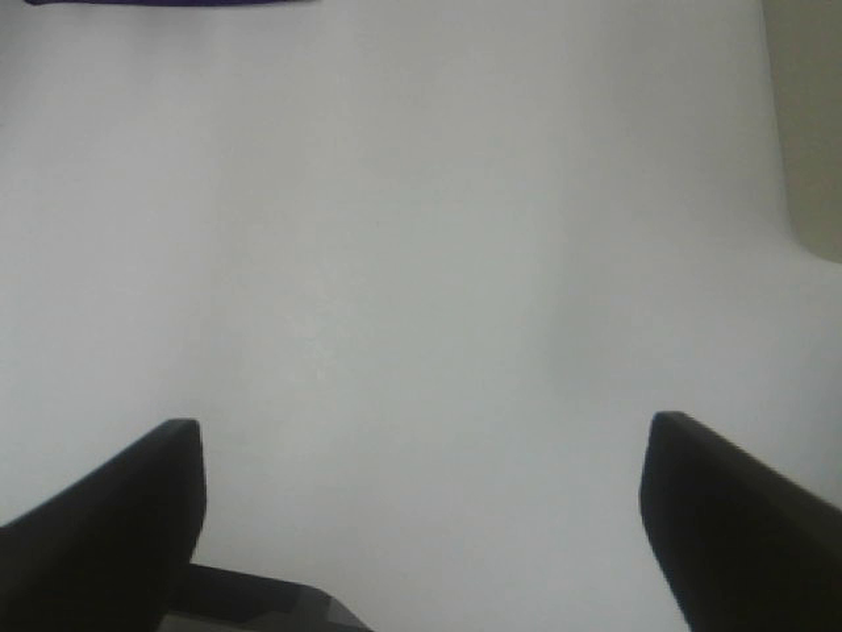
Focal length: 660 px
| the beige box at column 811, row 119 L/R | right |
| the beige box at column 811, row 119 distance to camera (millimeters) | 342 |
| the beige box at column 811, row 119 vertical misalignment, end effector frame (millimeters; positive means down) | -34 |
